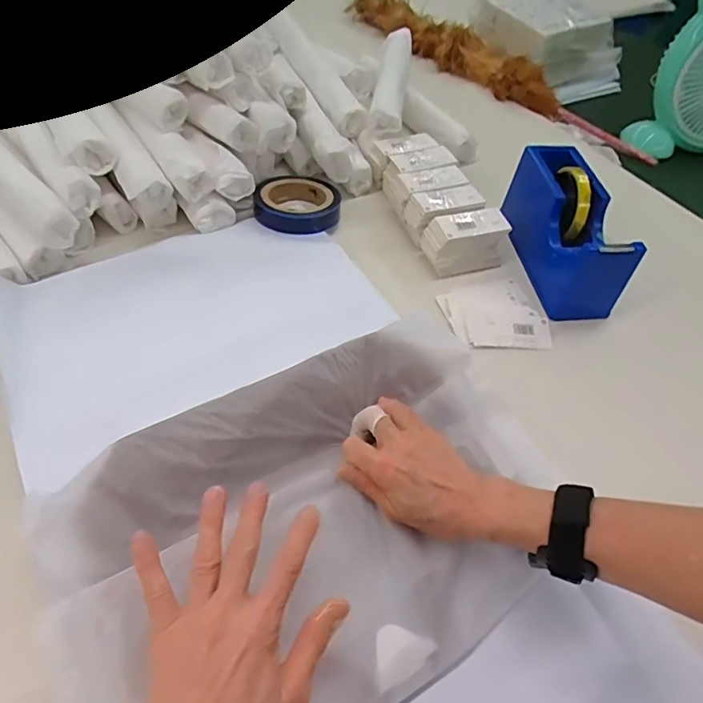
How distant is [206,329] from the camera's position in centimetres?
55.8

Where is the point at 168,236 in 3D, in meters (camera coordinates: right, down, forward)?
(-0.227, -0.142, 0.648)

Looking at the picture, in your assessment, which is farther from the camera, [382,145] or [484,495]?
[382,145]

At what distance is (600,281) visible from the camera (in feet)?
1.872

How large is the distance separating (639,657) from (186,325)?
49.3cm

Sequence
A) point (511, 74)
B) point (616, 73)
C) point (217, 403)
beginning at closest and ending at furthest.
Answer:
point (217, 403) → point (511, 74) → point (616, 73)

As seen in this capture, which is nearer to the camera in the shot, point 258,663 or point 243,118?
point 258,663

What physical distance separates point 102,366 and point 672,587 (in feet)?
1.609

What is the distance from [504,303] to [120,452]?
0.432 meters

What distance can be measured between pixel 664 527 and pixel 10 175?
0.679m

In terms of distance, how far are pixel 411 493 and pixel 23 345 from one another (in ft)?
1.274

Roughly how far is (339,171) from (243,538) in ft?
1.656

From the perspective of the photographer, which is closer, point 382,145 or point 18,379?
point 18,379

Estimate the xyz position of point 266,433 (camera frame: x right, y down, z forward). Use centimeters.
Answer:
(-6.9, 6.6, 42.1)

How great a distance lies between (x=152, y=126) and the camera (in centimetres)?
62.8

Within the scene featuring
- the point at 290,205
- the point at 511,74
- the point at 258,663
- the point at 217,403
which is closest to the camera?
the point at 258,663

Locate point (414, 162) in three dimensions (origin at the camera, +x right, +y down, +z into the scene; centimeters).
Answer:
(8.2, -24.7, 68.4)

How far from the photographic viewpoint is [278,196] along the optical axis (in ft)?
2.315

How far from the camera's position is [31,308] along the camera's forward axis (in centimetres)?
52.1

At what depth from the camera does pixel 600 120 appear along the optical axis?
105.8 centimetres

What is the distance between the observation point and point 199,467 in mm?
396

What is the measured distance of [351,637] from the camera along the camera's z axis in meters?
0.355

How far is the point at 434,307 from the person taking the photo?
0.610 m
